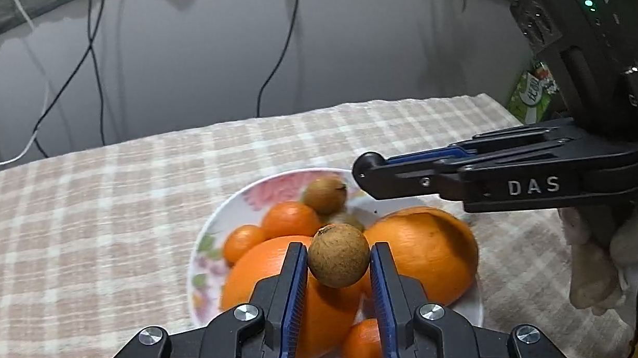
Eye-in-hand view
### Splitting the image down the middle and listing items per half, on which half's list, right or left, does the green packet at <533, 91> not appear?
Left

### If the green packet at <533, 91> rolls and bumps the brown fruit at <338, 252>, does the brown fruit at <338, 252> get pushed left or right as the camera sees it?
Left

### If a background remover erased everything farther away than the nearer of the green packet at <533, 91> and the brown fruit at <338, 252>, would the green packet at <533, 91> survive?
No

